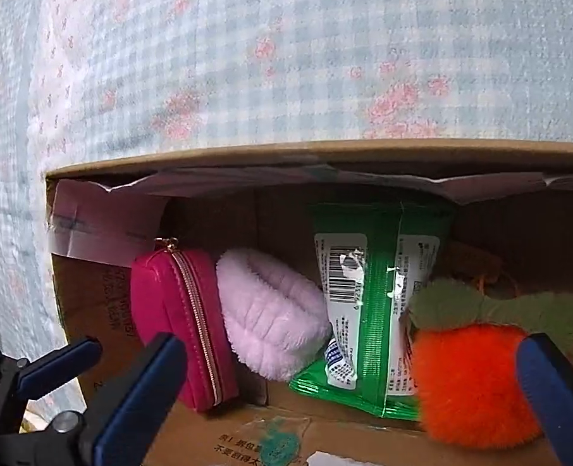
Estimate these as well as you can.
Question: So how far away from us is the spot at pixel (x=107, y=148) in this picture?
Answer: ~32.5 centimeters.

Question: So how far away from us is the spot at pixel (x=463, y=140) in this picture?
Answer: ~8.6 centimeters.

Question: So how far away from us is the spot at pixel (x=439, y=54) in this picture?
Answer: ~17.1 centimeters.

Question: So how far away from us is the spot at pixel (x=281, y=247) in this picture?
Answer: ~23.2 centimeters.

Question: So how far away from us is the spot at pixel (x=330, y=431) in this picture?
Answer: ~20.6 centimeters.

Question: So how far away from us is the spot at pixel (x=460, y=240) in this picture?
Answer: ~17.7 centimeters.

